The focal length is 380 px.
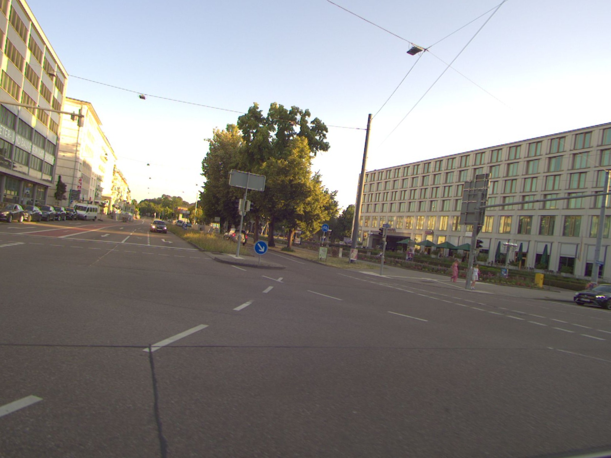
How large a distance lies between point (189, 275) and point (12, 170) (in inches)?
1844

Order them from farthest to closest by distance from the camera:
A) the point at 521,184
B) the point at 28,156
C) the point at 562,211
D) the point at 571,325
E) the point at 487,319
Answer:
the point at 521,184 > the point at 562,211 > the point at 28,156 > the point at 571,325 > the point at 487,319

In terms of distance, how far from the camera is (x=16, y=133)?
148 feet

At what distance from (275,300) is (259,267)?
8241 mm

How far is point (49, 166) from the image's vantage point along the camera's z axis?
61193 mm

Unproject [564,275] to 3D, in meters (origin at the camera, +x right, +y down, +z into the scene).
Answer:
(36.72, 6.32, 53.29)

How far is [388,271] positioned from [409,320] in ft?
69.6

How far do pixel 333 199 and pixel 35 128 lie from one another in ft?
139

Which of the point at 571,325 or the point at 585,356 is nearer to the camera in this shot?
the point at 585,356

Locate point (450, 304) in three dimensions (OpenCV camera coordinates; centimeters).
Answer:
(493, 248, 1279)

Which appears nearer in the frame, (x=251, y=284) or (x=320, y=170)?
(x=251, y=284)

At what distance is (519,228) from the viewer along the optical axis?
64683mm

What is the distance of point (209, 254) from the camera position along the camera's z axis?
21.2 meters

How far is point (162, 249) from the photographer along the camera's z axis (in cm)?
2114

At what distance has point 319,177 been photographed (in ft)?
127

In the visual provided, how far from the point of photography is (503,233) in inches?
2649

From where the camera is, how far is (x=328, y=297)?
10324 millimetres

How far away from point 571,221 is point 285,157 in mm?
45520

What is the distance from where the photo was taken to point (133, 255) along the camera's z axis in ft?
49.4

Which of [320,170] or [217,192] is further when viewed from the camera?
[217,192]

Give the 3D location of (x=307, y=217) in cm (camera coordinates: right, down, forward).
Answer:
(19, -102, 3585)

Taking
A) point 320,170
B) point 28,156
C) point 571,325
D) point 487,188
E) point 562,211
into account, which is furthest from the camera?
point 562,211

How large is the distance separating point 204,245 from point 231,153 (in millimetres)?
43019
